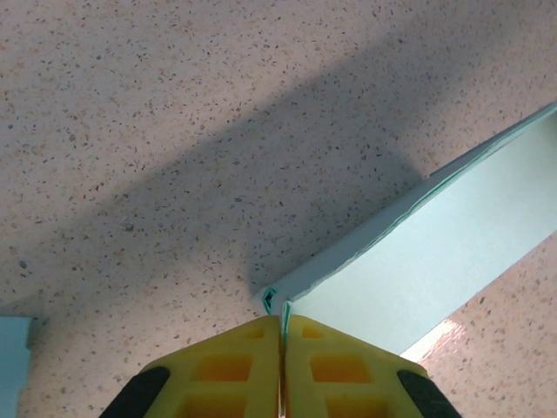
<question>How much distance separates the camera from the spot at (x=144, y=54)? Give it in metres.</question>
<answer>0.244 metres</answer>
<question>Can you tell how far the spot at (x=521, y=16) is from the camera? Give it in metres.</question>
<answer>0.301 metres</answer>
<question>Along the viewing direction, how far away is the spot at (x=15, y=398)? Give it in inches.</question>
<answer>6.9 inches</answer>
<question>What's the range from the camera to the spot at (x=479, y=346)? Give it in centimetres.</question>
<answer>22.9 centimetres</answer>
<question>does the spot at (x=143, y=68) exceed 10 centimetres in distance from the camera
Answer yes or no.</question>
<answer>yes</answer>
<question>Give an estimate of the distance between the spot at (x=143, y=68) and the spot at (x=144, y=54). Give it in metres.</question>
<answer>0.011 metres</answer>
